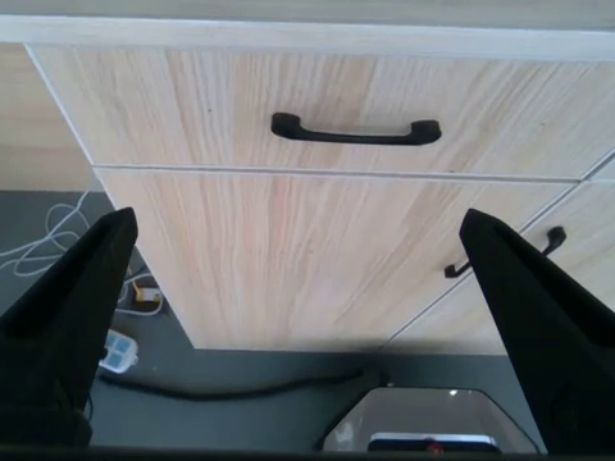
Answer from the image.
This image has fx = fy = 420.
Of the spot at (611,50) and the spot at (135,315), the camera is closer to the spot at (611,50).
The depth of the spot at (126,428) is 90.8 centimeters.
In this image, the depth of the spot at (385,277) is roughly 60.5 centimeters.
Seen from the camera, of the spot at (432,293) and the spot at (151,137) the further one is the spot at (432,293).
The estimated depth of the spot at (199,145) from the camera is 34.5 centimeters.
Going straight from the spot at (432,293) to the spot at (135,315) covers 70.3 centimeters.
